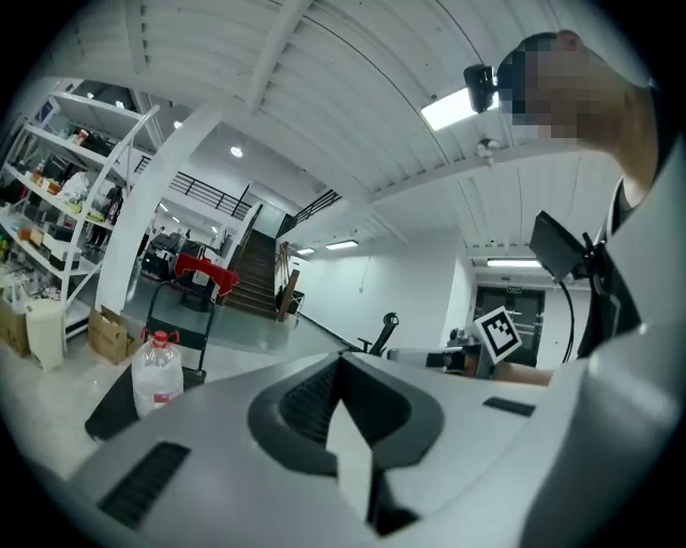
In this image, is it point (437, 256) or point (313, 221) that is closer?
point (437, 256)

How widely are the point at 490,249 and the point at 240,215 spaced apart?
28.733ft

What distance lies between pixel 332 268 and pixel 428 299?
9.841 feet

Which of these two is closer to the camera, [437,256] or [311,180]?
[437,256]

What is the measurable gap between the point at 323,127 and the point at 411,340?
3.136 metres

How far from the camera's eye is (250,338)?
191.8 cm

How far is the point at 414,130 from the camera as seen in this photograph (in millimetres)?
1179

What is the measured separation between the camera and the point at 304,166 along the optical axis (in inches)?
70.93

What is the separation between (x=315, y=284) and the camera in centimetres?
525.4

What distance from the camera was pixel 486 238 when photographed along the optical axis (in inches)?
87.22

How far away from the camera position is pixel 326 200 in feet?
14.056

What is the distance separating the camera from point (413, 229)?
2.892 metres

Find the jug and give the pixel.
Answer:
(157, 373)

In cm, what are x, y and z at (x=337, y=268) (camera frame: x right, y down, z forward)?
(-8.9, -17.0, 466.5)

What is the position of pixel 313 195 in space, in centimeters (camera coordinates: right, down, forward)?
(-129.0, -382.6, 733.0)

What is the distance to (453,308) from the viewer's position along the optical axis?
2.270 m

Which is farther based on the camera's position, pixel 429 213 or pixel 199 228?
pixel 199 228

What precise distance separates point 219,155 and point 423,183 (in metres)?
8.115
